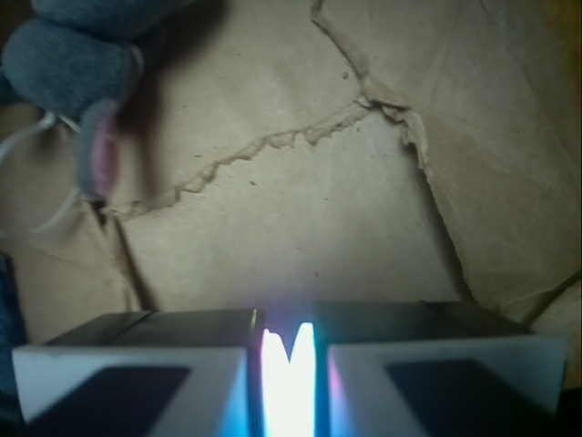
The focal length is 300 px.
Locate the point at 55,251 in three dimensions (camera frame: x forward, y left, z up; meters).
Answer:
(0.105, 0.081, -0.011)

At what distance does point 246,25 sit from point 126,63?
4.5 centimetres

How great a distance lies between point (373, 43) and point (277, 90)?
3.7 cm

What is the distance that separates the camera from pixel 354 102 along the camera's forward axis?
101 millimetres

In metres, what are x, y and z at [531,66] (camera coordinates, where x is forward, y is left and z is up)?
(0.096, -0.090, 0.055)

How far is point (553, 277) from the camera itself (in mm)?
94

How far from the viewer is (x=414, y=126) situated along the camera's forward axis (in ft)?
0.31

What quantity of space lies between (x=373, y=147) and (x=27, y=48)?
0.11 metres

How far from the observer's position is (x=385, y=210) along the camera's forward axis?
0.334 ft

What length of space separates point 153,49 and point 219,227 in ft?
0.22

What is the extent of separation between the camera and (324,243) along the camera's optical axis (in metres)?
0.10

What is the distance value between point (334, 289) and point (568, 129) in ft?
0.33

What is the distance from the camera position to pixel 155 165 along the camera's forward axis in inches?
4.17

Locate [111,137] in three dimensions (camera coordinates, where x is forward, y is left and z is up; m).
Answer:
(0.082, 0.046, 0.024)

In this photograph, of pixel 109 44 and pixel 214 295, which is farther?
pixel 214 295

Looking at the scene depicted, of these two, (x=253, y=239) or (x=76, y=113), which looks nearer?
(x=76, y=113)

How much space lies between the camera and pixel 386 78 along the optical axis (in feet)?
0.33

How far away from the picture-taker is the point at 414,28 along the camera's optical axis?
0.10m

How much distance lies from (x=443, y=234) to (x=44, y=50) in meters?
0.13

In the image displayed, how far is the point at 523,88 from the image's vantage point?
0.316 feet

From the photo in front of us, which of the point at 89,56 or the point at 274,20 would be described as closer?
the point at 89,56
